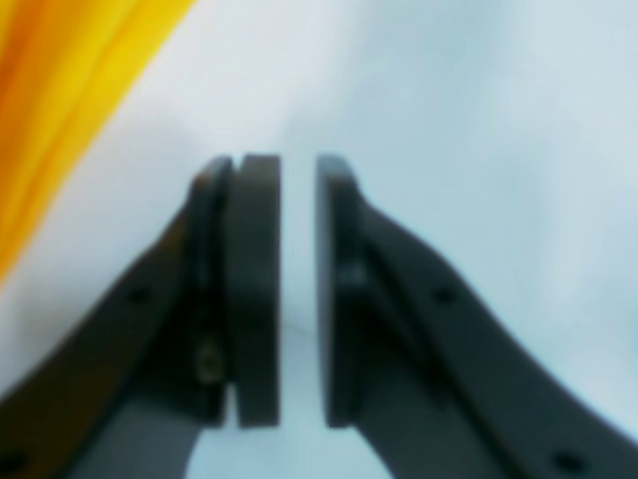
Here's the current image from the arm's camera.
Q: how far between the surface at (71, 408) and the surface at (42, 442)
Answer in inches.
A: 0.2 in
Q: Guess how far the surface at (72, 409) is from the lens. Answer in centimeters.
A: 6.3 cm
